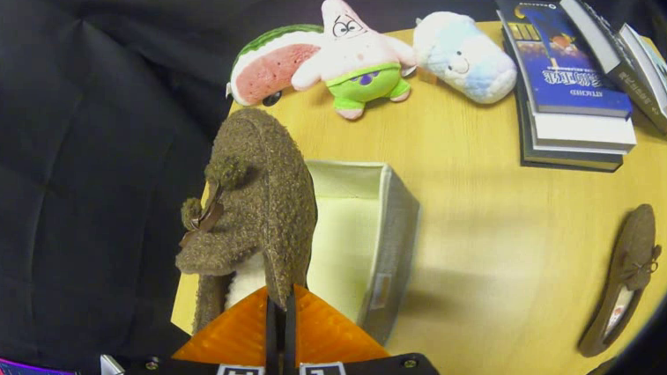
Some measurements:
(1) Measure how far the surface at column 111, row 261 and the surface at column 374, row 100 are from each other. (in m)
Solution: 0.869
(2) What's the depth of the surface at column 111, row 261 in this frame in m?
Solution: 0.651
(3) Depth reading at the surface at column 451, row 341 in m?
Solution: 0.318
